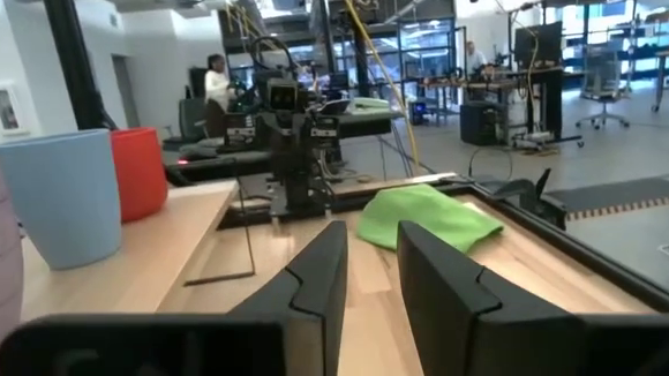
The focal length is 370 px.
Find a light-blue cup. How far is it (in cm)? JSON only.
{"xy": [59, 166], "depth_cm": 26.8}
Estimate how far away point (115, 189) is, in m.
0.319
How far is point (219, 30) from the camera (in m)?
5.024
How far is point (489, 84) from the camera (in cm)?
432.8
